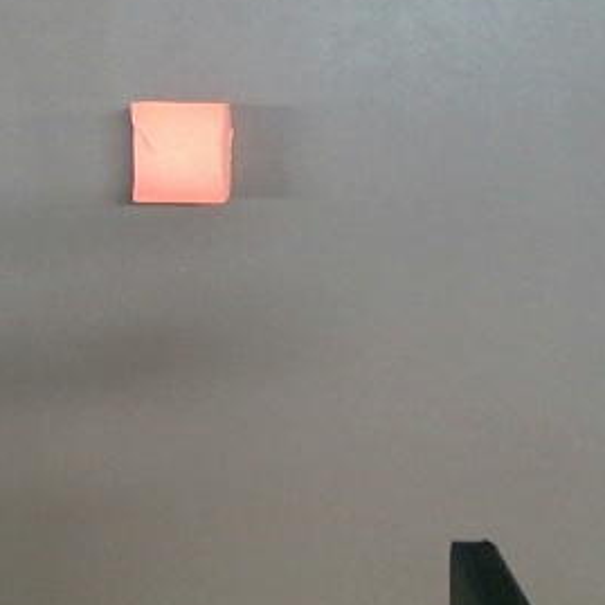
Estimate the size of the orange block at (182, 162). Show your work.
Real size ~ 6.5 cm
Edge pixels: (182, 102), (182, 203)
Size in pixels = 203 - 102 = 101 px
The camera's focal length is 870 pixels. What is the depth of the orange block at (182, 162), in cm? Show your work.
Distance from the camera = focal length * real size / size in pixels = 870 * 6.5 / 101 = 56.0 cm
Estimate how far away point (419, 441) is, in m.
0.636
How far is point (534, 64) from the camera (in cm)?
58.3
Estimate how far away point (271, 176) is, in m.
0.606
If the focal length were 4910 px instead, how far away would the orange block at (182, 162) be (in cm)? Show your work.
Distance from the camera = focal length * real size / size in pixels = 4910 * 6.5 / 101 = 316.0 cm
